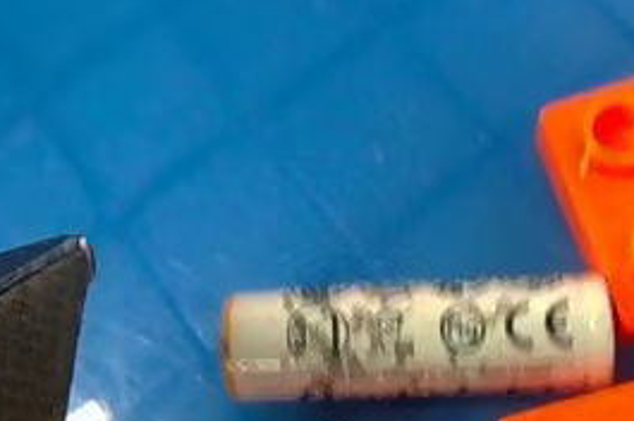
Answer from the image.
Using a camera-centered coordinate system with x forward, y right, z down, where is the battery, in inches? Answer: [4.5, 1.1, 0.6]
